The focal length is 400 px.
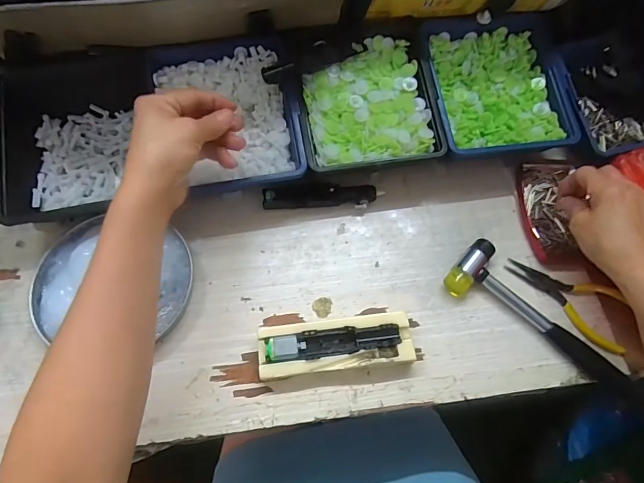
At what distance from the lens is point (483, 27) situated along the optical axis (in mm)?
454

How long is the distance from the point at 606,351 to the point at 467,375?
0.138 metres

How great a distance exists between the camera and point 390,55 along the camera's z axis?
0.444 m

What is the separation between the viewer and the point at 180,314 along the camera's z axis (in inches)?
15.28

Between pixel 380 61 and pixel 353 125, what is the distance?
0.264 feet

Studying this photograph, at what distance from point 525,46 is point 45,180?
0.546 m

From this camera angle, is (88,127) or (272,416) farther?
(88,127)

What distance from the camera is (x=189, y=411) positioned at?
35.3 centimetres

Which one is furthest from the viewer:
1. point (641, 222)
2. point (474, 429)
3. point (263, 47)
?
point (474, 429)

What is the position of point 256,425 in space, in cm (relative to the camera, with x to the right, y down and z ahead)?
(-5.8, 16.0, 35.0)

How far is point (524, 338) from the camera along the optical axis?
0.387 meters

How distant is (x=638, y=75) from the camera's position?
0.466 m

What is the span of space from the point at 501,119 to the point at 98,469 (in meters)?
0.480

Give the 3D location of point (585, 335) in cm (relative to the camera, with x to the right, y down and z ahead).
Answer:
(25.5, 9.1, 38.9)

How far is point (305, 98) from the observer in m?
0.422

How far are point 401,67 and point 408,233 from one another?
0.182 metres

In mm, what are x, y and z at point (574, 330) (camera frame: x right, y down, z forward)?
(243, 86, 387)

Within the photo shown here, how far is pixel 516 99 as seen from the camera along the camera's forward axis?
45.4 cm

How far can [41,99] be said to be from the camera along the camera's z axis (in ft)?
1.391

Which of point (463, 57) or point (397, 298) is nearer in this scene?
point (397, 298)

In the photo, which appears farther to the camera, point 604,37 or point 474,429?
point 474,429

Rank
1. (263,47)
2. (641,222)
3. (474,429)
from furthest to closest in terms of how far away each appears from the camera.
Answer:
(474,429) → (263,47) → (641,222)

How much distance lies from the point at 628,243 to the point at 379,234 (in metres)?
0.215
